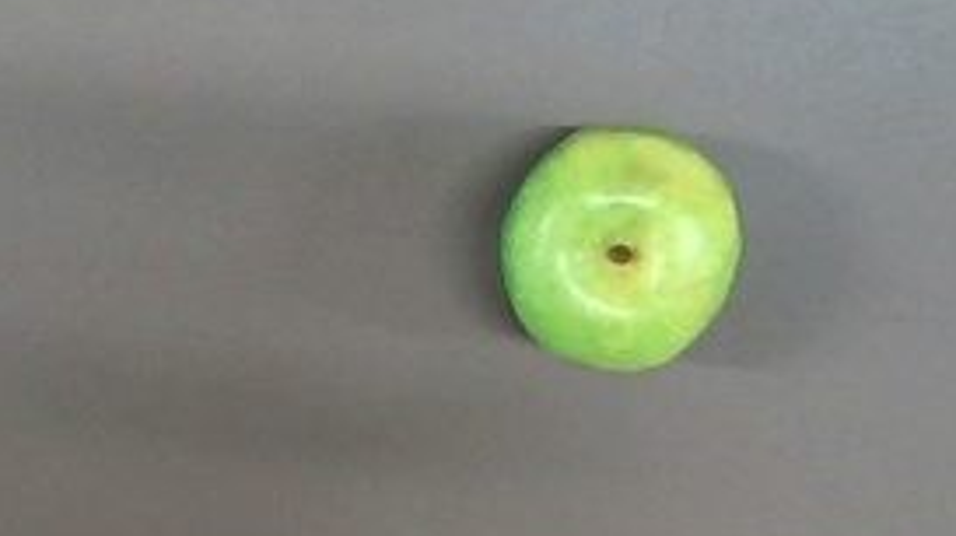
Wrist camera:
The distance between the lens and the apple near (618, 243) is four hundred twenty-three millimetres.
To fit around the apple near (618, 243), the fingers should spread seventy-three millimetres.
